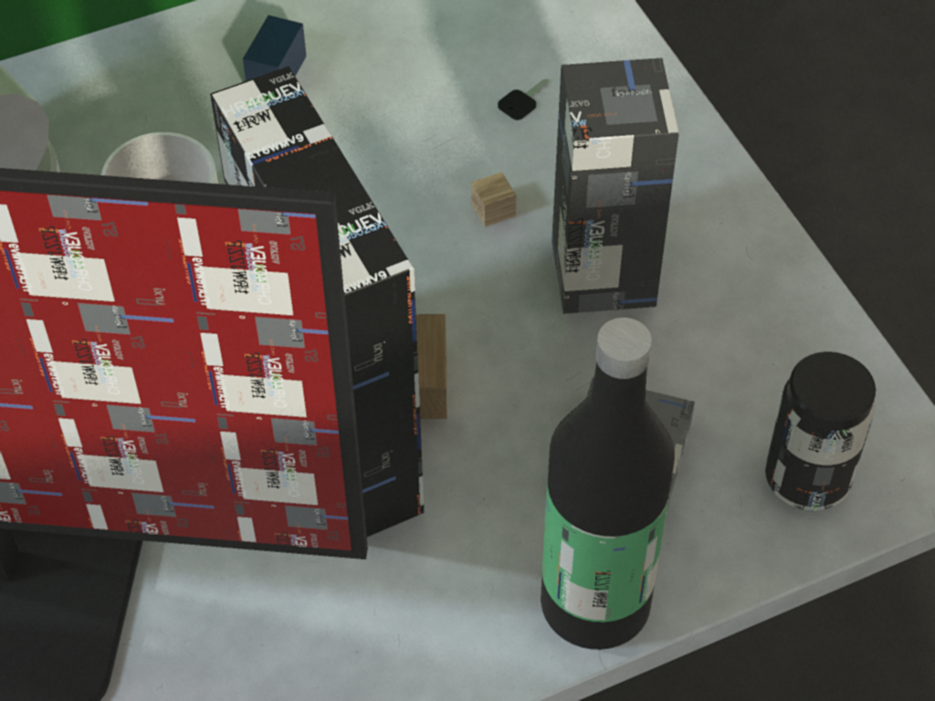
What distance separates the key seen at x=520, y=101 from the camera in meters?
approximately 1.54 metres
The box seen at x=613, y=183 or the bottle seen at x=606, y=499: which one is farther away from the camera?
the box
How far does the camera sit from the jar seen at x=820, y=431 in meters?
approximately 1.23 metres
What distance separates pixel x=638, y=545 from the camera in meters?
approximately 1.14 metres
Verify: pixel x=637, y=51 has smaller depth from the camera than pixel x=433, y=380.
no
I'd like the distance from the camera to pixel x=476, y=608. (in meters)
approximately 1.27 metres
